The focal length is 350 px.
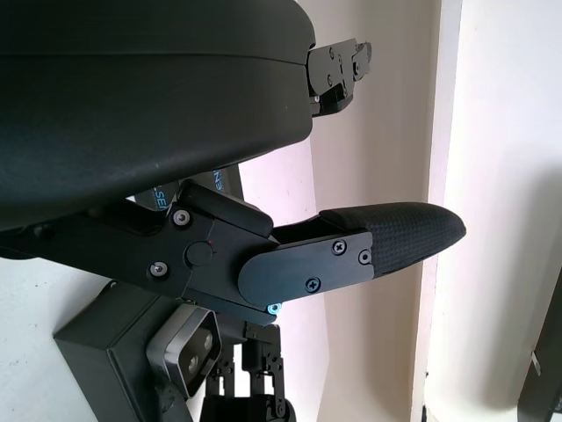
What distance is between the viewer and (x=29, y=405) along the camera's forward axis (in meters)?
0.146

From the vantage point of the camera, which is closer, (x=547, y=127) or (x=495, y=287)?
(x=547, y=127)

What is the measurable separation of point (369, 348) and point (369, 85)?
1.703ft

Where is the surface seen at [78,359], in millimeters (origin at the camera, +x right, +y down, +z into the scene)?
(-91, 68, 153)

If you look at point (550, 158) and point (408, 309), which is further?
point (408, 309)

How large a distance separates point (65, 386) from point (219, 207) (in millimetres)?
147

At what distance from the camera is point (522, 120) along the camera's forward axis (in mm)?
449

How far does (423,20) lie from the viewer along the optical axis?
422 millimetres

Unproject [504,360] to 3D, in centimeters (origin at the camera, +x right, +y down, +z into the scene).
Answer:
(42.0, 28.6, 63.8)

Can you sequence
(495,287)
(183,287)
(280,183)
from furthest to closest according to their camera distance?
(495,287), (280,183), (183,287)

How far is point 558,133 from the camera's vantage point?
0.447 metres

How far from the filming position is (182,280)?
76 mm

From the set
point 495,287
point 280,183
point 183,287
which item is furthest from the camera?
point 495,287

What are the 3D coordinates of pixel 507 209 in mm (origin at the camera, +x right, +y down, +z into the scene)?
(338, 4, 507)

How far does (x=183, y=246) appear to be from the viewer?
75 mm

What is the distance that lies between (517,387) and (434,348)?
18.0cm

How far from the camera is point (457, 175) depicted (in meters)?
0.499

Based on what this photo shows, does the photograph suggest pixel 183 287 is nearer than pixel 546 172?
Yes

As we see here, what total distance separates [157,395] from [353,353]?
2.098 ft

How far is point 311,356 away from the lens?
0.604 metres

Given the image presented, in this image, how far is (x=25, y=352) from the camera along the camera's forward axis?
0.143 metres

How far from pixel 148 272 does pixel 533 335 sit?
73.8 centimetres

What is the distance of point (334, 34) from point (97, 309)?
0.432 m
